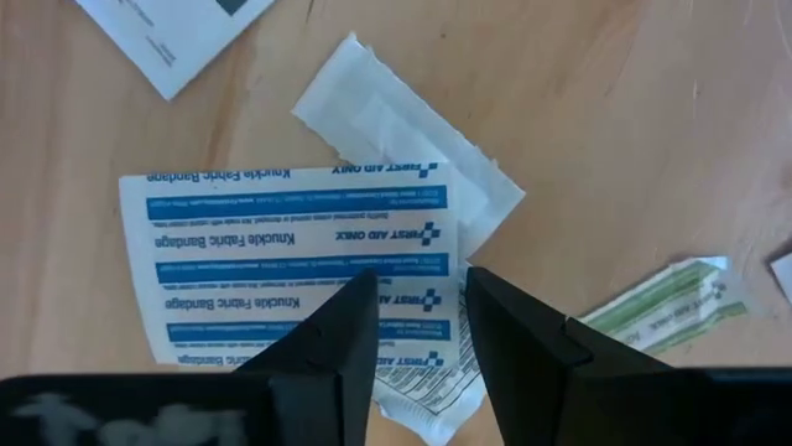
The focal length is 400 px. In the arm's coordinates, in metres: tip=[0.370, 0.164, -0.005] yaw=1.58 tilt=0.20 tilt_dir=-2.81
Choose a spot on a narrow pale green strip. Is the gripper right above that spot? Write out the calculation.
Narrow pale green strip: pixel (662, 297)
Spot straight below the gripper: (432, 286)
Offset right in the picture ≈ 0.065 m
Offset up in the picture ≈ -0.003 m
Picture right, in the arm's axes = (cos(yaw), sin(yaw)) = (cos(1.58), sin(1.58)) = (-0.009, 1.000)
Picture up, in the arm's axes = (-sin(yaw), cos(yaw)) = (-1.000, -0.009)
Move = offset right × picture right + offset up × picture up = 0.065 × (-0.009, 1.000) + (-0.003) × (-1.000, -0.009) = (0.002, 0.065) m
New position = tip + move = (0.370, 0.164) + (0.002, 0.065) = (0.372, 0.229) m
Length of the move = √(0.002² + 0.065²) = 0.065 m
Lined up (within 0.02 m)? 0.065 ≥ 0.02, so no
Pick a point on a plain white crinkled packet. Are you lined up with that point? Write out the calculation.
Plain white crinkled packet: pixel (402, 129)
Spot straight below the gripper: (432, 286)
Offset right in the picture ≈ -0.009 m
Offset up in the picture ≈ 0.042 m
Picture right, in the arm's axes = (cos(yaw), sin(yaw)) = (cos(1.58), sin(1.58)) = (-0.009, 1.000)
Picture up, in the arm's axes = (-sin(yaw), cos(yaw)) = (-1.000, -0.009)
Move = offset right × picture right + offset up × picture up = -0.009 × (-0.009, 1.000) + 0.042 × (-1.000, -0.009) = (-0.042, -0.009) m
New position = tip + move = (0.370, 0.164) + (-0.042, -0.009) = (0.328, 0.155) m
Length of the move = √((-0.042)² + (-0.009)²) = 0.043 m
Lined up (within 0.02 m)? 0.043 ≥ 0.02, so no
